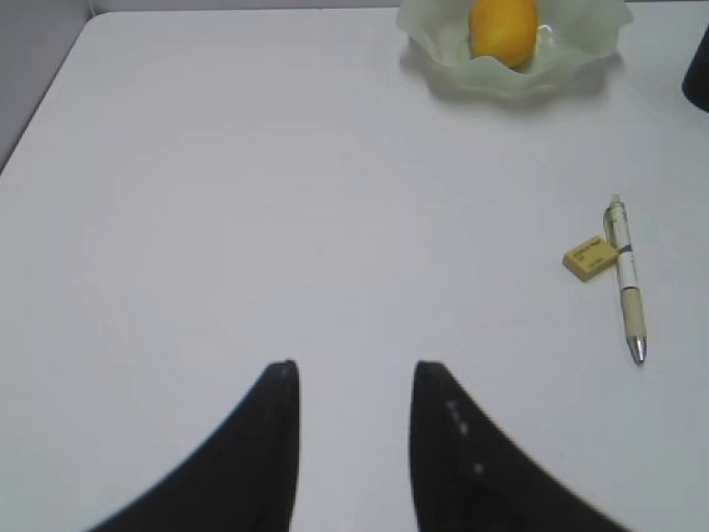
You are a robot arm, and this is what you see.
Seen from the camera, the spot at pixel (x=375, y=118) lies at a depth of 55 centimeters.
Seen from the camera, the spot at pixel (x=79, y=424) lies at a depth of 37 centimeters.
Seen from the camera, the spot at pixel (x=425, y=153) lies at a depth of 52 centimeters.
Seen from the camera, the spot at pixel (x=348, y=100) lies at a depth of 57 centimeters.
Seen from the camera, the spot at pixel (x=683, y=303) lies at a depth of 42 centimeters.
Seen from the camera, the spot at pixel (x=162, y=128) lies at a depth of 55 centimeters.
